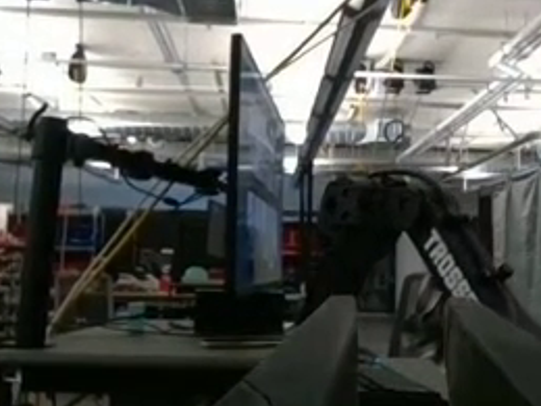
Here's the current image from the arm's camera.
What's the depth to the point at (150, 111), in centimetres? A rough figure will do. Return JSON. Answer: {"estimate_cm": 531}
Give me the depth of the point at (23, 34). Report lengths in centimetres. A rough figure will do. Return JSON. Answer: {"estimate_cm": 461}
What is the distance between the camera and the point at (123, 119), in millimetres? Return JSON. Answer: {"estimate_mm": 5350}
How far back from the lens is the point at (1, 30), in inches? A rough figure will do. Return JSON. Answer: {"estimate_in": 180}
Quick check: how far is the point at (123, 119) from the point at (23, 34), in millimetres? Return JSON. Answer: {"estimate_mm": 1000}
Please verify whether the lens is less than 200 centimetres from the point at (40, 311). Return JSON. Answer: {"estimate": true}
